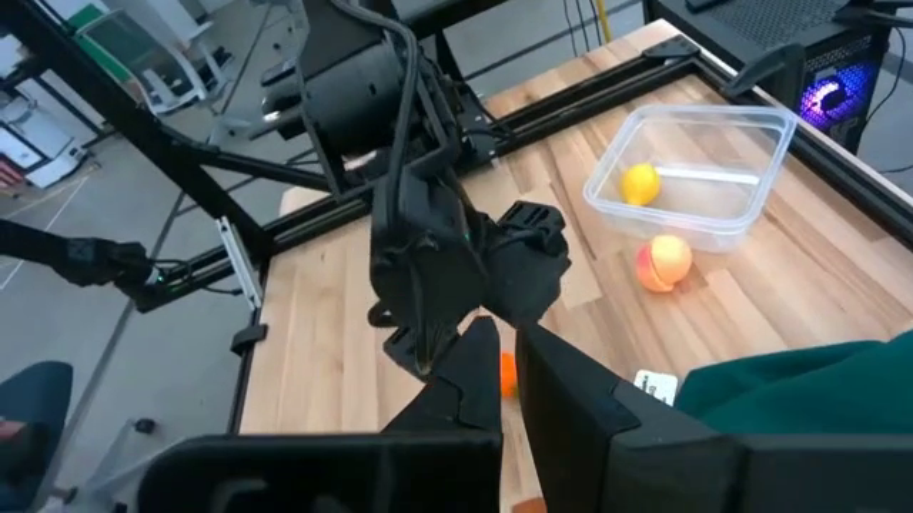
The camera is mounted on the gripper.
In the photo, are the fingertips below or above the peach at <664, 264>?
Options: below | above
below

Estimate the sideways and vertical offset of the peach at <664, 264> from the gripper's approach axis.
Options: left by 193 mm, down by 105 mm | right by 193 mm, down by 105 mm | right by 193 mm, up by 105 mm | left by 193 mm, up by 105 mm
right by 193 mm, down by 105 mm

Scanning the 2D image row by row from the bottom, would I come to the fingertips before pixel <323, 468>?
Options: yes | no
no

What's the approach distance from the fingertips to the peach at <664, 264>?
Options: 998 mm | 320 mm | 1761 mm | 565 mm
320 mm

